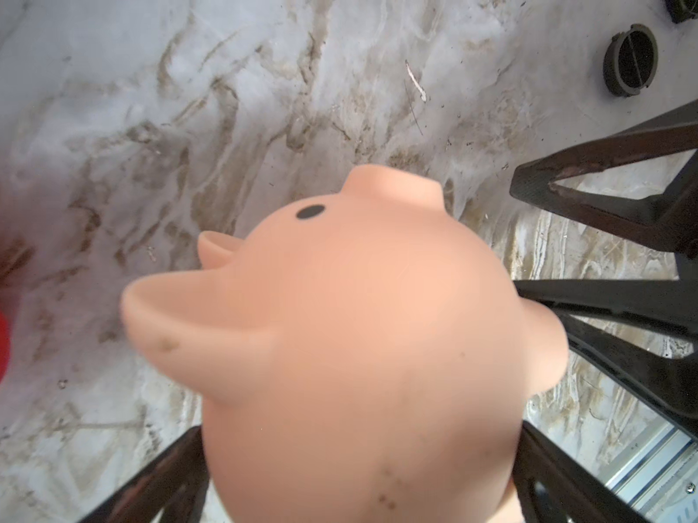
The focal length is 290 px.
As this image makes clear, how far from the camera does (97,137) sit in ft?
0.398

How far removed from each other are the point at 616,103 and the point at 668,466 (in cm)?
29.3

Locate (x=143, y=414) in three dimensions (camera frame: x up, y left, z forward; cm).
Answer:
(-6.6, 9.4, 13.7)

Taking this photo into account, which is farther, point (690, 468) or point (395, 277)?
point (690, 468)

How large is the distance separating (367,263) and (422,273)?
1.3 cm

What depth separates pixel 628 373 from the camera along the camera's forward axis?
93 mm

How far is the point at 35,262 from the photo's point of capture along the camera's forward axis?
0.121 m

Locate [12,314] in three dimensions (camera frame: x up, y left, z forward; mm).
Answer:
(-19, 132, 121)

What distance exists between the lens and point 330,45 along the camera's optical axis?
13.7 cm

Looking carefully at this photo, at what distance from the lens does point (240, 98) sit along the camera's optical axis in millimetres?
131

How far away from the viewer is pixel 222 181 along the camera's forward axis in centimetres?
13.3

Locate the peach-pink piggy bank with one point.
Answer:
[357, 340]

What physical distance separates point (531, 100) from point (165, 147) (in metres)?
0.188

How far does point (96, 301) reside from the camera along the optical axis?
5.02 inches

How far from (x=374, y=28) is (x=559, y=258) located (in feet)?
0.543

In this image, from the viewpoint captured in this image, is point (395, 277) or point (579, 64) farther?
point (579, 64)

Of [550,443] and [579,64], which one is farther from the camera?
[579,64]

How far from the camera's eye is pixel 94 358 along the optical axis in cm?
13.0
